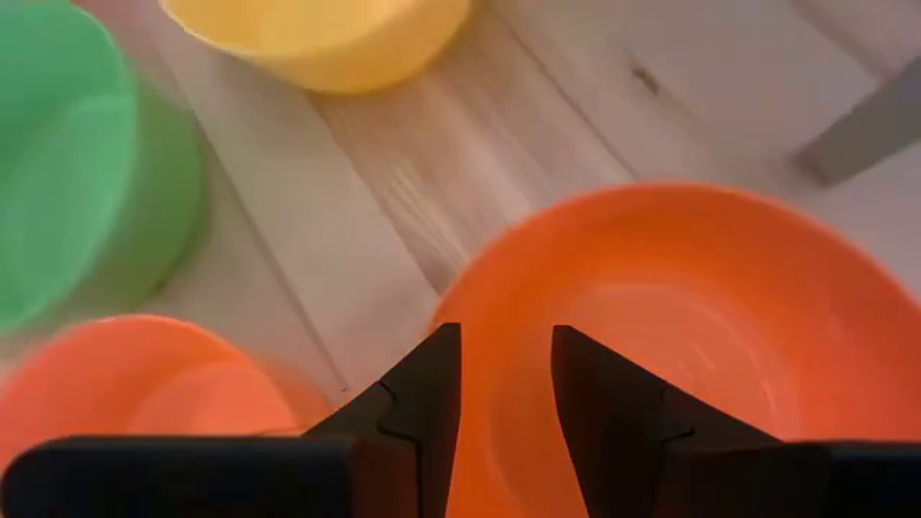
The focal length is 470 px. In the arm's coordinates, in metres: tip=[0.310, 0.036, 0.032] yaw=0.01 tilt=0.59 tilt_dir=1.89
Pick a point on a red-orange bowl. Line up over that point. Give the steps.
Red-orange bowl: at (677, 331)
Spot straight below the gripper: (517, 348)
Error right in the picture: about 0.047 m
Error up in the picture: about 0.005 m
Picture right, in the arm's axes = (cos(yaw), sin(yaw)) = (cos(0.01), sin(0.01)) = (1.000, 0.010)
Picture up, in the arm's axes = (-sin(yaw), cos(yaw)) = (-0.010, 1.000)
Move = error right * picture right + error up * picture up = 0.047 * (1.000, 0.010) + 0.005 * (-0.010, 1.000) = (0.047, 0.005) m
New position = tip + move = (0.310, 0.036) + (0.047, 0.005) = (0.357, 0.041) m
Length of the move = sqrt(0.047^2 + 0.005^2) = 0.047 m
Already lined up (within 0.02 m)? 0.047 >= 0.02, so no
